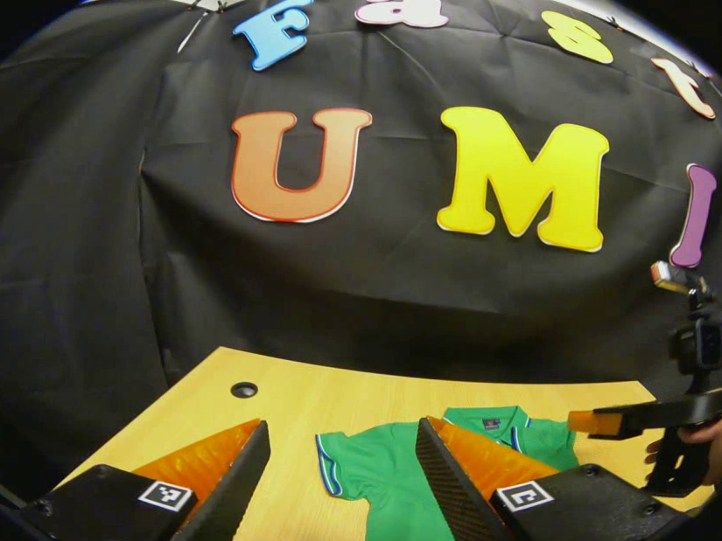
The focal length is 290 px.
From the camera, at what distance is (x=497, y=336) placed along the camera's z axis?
20.08 inches

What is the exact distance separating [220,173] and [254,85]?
8.52 inches

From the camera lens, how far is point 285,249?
469 millimetres

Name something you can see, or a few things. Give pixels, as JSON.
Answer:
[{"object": "shirt", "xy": [392, 498]}]

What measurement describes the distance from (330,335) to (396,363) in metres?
0.150

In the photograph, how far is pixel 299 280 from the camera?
1.585 feet

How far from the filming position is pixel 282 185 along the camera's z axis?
17.46 inches

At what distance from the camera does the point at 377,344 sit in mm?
521

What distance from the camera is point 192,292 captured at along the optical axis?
48.1cm

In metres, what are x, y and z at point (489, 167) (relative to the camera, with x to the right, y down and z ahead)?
(0.232, -0.207, 0.429)

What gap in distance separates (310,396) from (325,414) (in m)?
0.052

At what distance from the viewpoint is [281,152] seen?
0.431 meters

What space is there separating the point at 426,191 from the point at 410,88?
0.752 feet

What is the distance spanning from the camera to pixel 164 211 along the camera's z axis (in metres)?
0.438

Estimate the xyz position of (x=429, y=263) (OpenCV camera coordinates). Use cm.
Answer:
(11.9, -1.4, 47.6)
